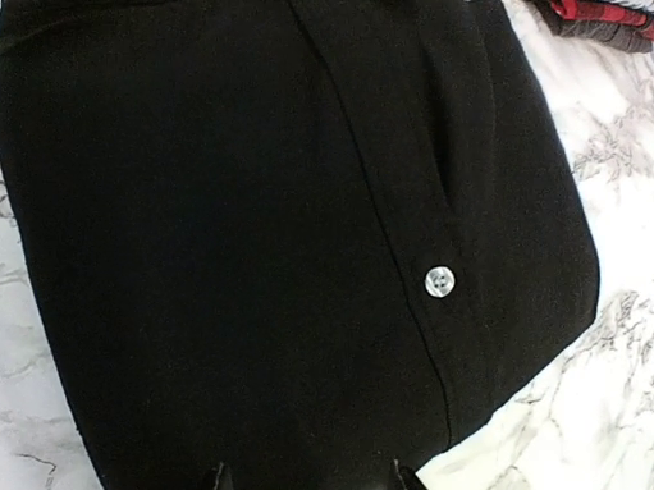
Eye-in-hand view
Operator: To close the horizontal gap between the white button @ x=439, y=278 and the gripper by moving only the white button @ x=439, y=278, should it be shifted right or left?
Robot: left
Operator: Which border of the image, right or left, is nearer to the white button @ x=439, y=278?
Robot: right
